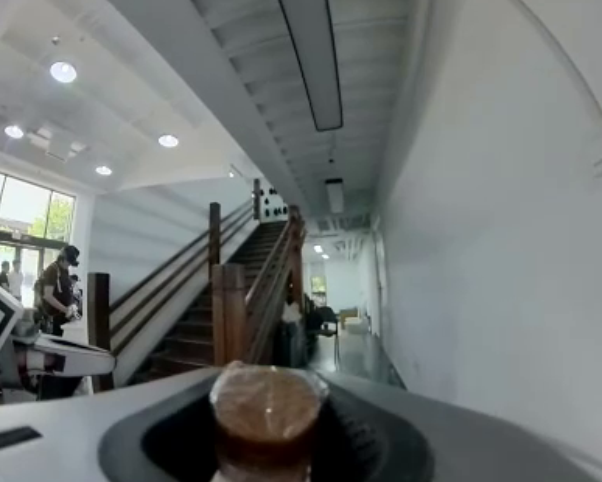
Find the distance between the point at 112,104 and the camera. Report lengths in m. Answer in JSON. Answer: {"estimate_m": 4.168}
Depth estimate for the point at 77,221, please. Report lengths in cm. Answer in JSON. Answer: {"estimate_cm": 543.2}
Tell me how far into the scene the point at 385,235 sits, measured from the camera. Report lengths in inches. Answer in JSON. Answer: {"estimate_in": 129.4}
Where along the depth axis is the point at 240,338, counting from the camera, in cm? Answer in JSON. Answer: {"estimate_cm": 127.3}
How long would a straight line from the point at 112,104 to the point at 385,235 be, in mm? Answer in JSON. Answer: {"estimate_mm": 6582}
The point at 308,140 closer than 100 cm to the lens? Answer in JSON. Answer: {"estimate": false}
